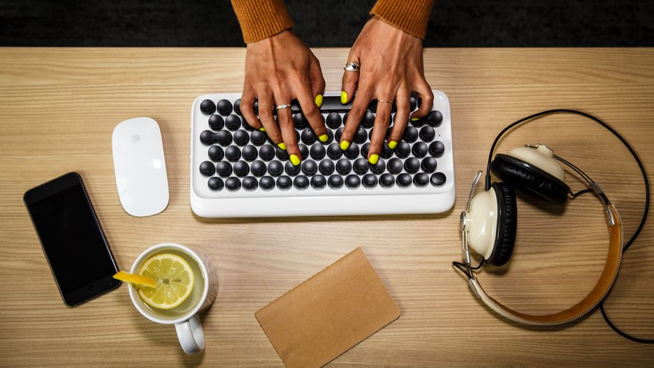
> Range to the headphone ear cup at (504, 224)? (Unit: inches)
18.2in.
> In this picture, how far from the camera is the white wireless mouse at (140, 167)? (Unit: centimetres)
52.8cm.
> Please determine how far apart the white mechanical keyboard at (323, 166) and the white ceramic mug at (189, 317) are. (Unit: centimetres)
20.4cm.
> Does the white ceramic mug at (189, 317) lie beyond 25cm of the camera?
Yep.
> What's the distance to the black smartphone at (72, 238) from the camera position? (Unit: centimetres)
52.2cm.
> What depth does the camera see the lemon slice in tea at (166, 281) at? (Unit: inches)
18.7in.
